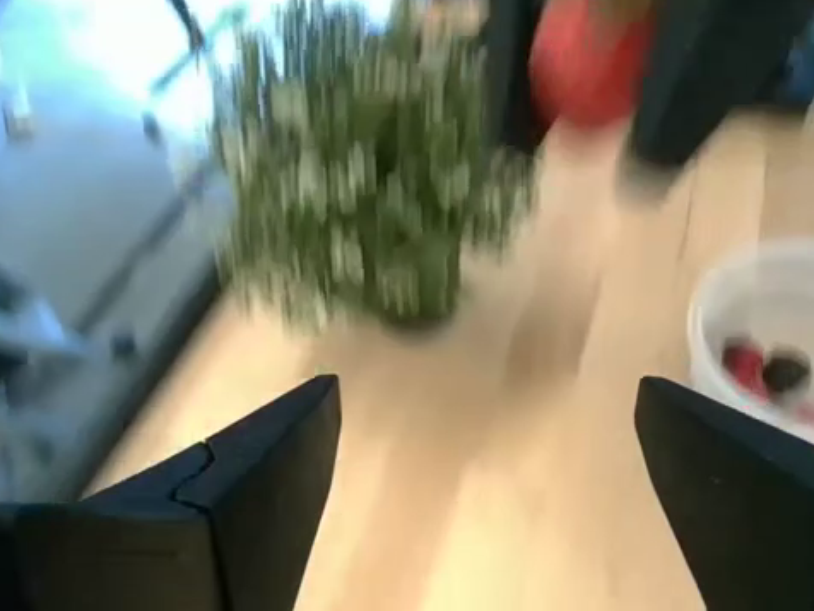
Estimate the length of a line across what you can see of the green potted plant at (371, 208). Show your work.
True span ≈ 12.7 cm
Opposite edges: (370, 315), (374, 27)
Span in pixels = √((374 − 370)² + (315 − 27)²) = 288 px
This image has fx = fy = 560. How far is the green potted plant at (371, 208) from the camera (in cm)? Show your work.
Distance from the camera = focal length × true span ÷ span in pixels = 560 × 12.7 ÷ 288 = 24.7 cm
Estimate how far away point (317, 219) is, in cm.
24.1
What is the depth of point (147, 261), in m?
1.79
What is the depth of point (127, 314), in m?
1.66
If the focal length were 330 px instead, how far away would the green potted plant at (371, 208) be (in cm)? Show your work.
Distance from the camera = focal length × true span ÷ span in pixels = 330 × 12.7 ÷ 288 = 14.6 cm
